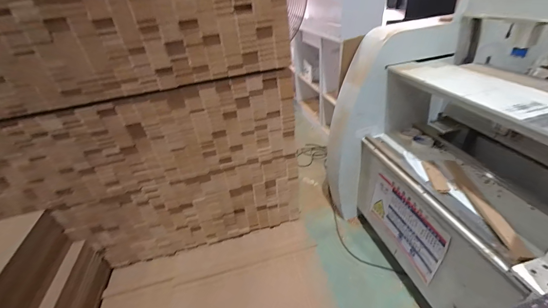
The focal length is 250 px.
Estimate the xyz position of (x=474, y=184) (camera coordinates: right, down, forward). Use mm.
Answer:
(683, 104, 863)

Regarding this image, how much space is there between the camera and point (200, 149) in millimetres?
726

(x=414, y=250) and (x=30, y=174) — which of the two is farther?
(x=414, y=250)

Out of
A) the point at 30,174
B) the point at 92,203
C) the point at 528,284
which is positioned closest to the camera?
the point at 528,284

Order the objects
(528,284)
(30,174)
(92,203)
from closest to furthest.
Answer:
(528,284) < (30,174) < (92,203)

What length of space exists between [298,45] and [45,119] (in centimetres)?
208.8

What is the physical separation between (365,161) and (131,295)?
1063 mm

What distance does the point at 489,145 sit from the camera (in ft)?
3.546

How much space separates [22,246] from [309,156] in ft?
5.399

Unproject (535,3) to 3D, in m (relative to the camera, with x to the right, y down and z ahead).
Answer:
(0.942, -0.544, 0.914)

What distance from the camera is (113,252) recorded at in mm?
861

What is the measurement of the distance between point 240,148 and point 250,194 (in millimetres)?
192

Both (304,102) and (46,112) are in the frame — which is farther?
(304,102)

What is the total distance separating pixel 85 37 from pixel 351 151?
3.478ft

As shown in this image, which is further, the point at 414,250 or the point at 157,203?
the point at 414,250

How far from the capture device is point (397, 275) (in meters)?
1.162

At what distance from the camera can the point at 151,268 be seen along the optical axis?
892 mm

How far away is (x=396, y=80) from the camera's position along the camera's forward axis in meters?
1.043

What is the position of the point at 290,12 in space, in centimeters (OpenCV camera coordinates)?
(10.2, -88.4, 157.7)

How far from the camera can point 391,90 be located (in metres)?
1.069

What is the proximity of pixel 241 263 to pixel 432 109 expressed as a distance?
1081 mm

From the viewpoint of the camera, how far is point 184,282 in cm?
84.5

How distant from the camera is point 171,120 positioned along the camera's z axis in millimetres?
660
